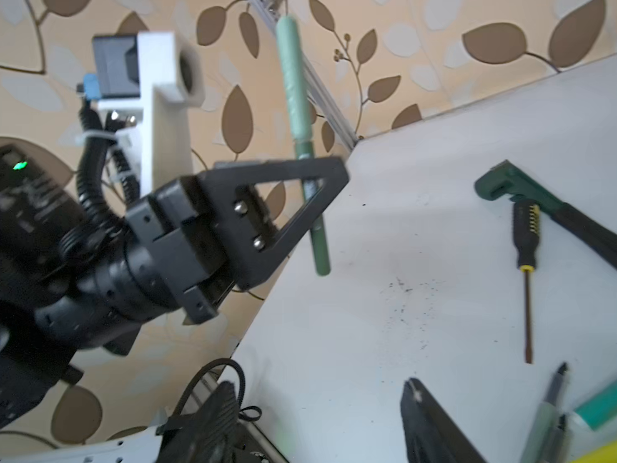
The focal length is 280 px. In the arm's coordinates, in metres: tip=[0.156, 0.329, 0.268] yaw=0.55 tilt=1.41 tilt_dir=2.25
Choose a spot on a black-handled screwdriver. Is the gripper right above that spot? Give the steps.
Black-handled screwdriver: pixel (525, 240)
Going straight down, the gripper lands: below the picture
Offset right in the picture ≈ 0.130 m
Offset up in the picture ≈ 0.211 m
Picture right, in the arm's axes = (cos(yaw), sin(yaw)) = (cos(0.55), sin(0.55)) = (0.853, 0.523)
Picture up, in the arm's axes = (-sin(yaw), cos(yaw)) = (-0.523, 0.853)
Move = offset right × picture right + offset up × picture up = 0.130 × (0.853, 0.523) + 0.211 × (-0.523, 0.853) = (0.001, 0.248) m
Goal = tip + move = (0.156, 0.329) + (0.001, 0.248) = (0.157, 0.577) m
Length of the move = √(0.001² + 0.248²) = 0.248 m
Lined up (within 0.02 m)? 0.248 ≥ 0.02, so no
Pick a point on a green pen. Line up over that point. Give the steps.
Green pen: pixel (317, 235)
Going straight down, the gripper lands: below the picture
Offset right in the picture ≈ -0.005 m
Offset up in the picture ≈ 0.093 m
Picture right, in the arm's axes = (cos(yaw), sin(yaw)) = (cos(0.55), sin(0.55)) = (0.853, 0.523)
Picture up, in the arm's axes = (-sin(yaw), cos(yaw)) = (-0.523, 0.853)
Move = offset right × picture right + offset up × picture up = -0.005 × (0.853, 0.523) + 0.093 × (-0.523, 0.853) = (-0.053, 0.077) m
Goal = tip + move = (0.156, 0.329) + (-0.053, 0.077) = (0.103, 0.406) m
Length of the move = √((-0.053)² + 0.077²) = 0.093 m
Already lined up (within 0.02 m)? 0.093 ≥ 0.02, so no
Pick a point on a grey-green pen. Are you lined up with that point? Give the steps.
Grey-green pen: pixel (545, 426)
Going straight down, the gripper lands: below the picture
Offset right in the picture ≈ 0.054 m
Offset up in the picture ≈ 0.049 m
Picture right, in the arm's axes = (cos(yaw), sin(yaw)) = (cos(0.55), sin(0.55)) = (0.853, 0.523)
Picture up, in the arm's axes = (-sin(yaw), cos(yaw)) = (-0.523, 0.853)
Move = offset right × picture right + offset up × picture up = 0.054 × (0.853, 0.523) + 0.049 × (-0.523, 0.853) = (0.020, 0.070) m
Goal = tip + move = (0.156, 0.329) + (0.020, 0.070) = (0.176, 0.399) m
Length of the move = √(0.020² + 0.070²) = 0.073 m
Lined up (within 0.02 m)? 0.073 ≥ 0.02, so no
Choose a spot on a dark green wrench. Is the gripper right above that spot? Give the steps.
Dark green wrench: pixel (558, 217)
Going straight down, the gripper lands: below the picture
Offset right in the picture ≈ 0.173 m
Offset up in the picture ≈ 0.226 m
Picture right, in the arm's axes = (cos(yaw), sin(yaw)) = (cos(0.55), sin(0.55)) = (0.853, 0.523)
Picture up, in the arm's axes = (-sin(yaw), cos(yaw)) = (-0.523, 0.853)
Move = offset right × picture right + offset up × picture up = 0.173 × (0.853, 0.523) + 0.226 × (-0.523, 0.853) = (0.029, 0.283) m
Goal = tip + move = (0.156, 0.329) + (0.029, 0.283) = (0.185, 0.612) m
Length of the move = √(0.029² + 0.283²) = 0.284 m
Lined up (within 0.02 m)? 0.284 ≥ 0.02, so no
